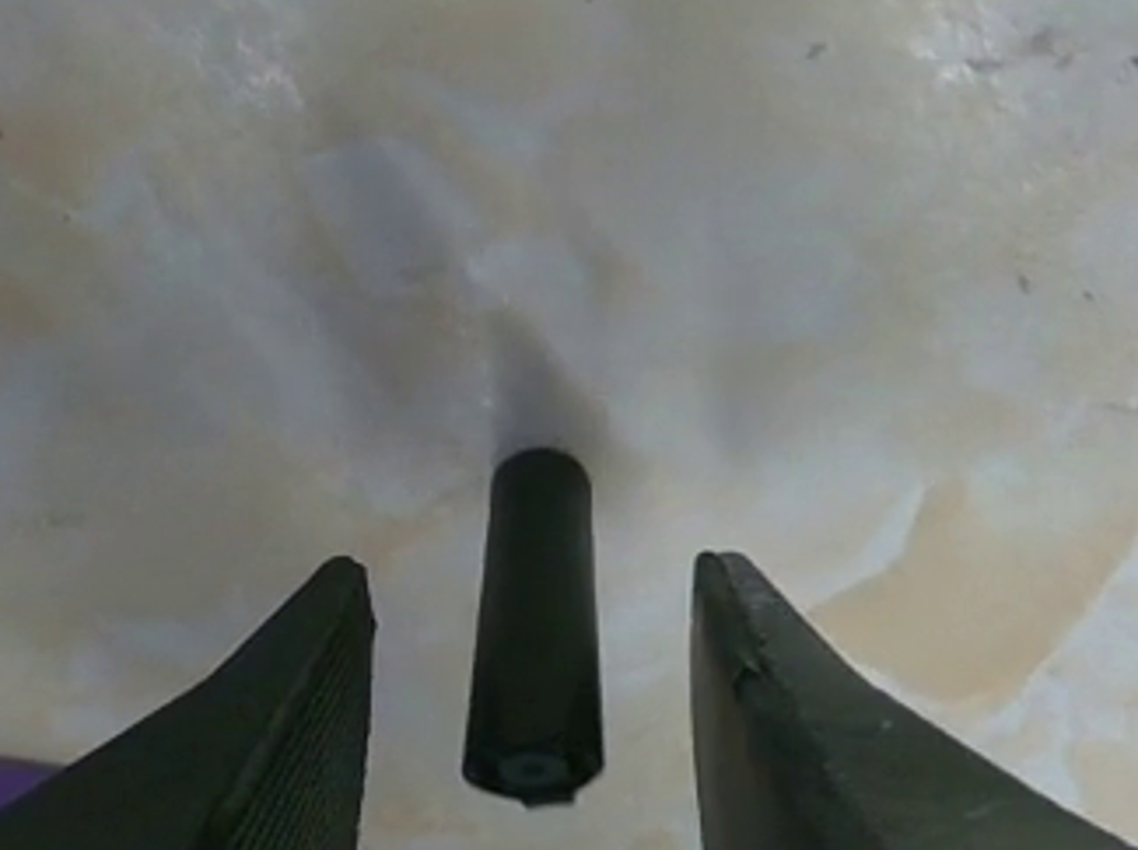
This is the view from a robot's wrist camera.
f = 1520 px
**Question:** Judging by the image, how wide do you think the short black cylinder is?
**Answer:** 11 mm

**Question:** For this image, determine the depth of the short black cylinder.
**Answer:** 131 mm

